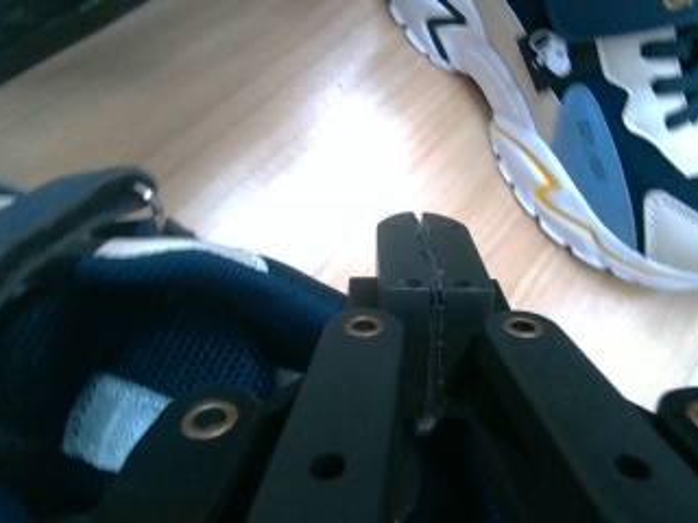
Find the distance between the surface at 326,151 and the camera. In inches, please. 7.8
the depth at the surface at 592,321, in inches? 7.9
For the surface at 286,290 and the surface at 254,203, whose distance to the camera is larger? surface at 254,203
